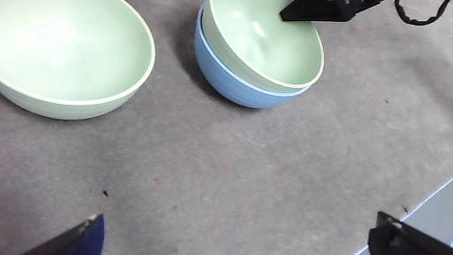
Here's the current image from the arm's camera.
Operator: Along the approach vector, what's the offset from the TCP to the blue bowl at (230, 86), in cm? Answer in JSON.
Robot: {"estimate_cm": 26}
